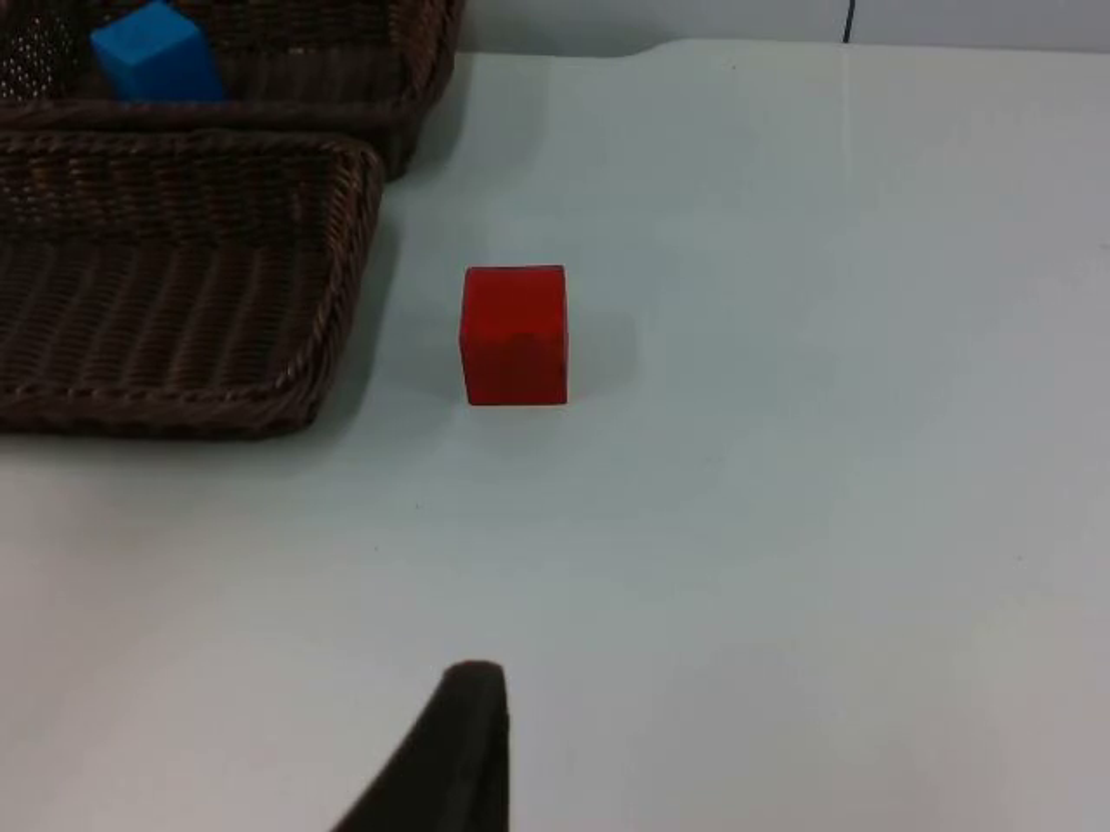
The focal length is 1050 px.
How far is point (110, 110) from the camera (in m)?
0.572
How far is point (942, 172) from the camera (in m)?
0.626
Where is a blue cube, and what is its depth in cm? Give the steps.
Pixel: (151, 52)
Edges: (115, 87), (205, 42)
Size in pixels = √((205 - 115)² + (87 - 42)²) = 101 px
True size ≈ 5.9 cm
Depth = focal length · true size / size in pixels = 1050 · 5.9 / 101 = 61.3 cm
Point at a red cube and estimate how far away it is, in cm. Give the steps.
Pixel: (514, 307)
Edges: (514, 267), (514, 404)
Size in pixels = 404 - 267 = 137 px
True size ≈ 6.6 cm
Depth = focal length · true size / size in pixels = 1050 · 6.6 / 137 = 50.6 cm
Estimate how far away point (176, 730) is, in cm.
41.7
